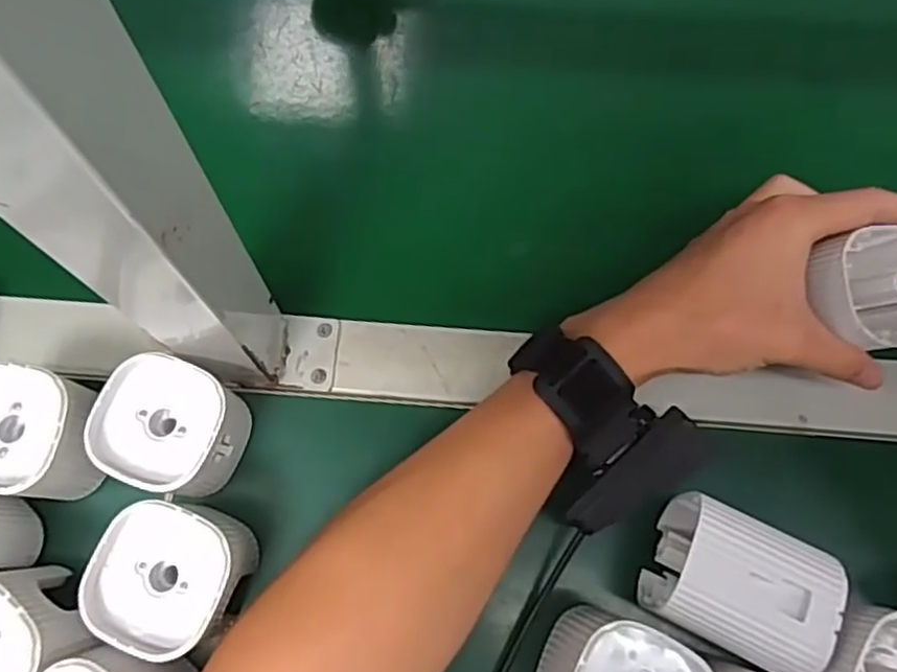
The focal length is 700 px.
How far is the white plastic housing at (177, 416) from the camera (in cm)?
32.9
